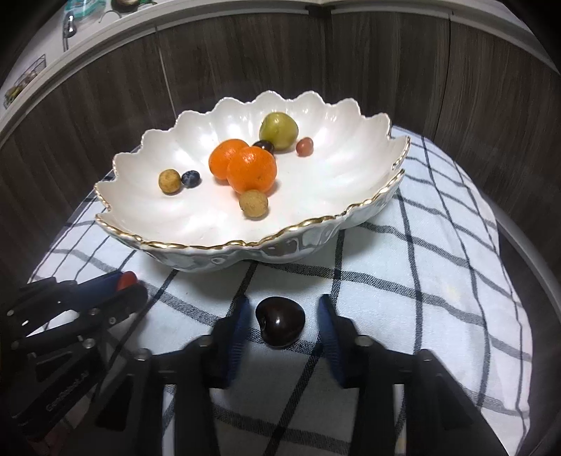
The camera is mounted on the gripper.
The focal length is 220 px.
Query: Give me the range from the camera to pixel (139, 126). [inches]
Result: 15.2
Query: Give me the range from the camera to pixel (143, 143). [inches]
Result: 7.9
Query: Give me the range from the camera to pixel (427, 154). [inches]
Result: 9.6
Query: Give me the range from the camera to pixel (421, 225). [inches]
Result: 6.5
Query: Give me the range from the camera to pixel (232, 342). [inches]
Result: 3.4
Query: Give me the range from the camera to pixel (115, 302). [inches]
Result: 3.9
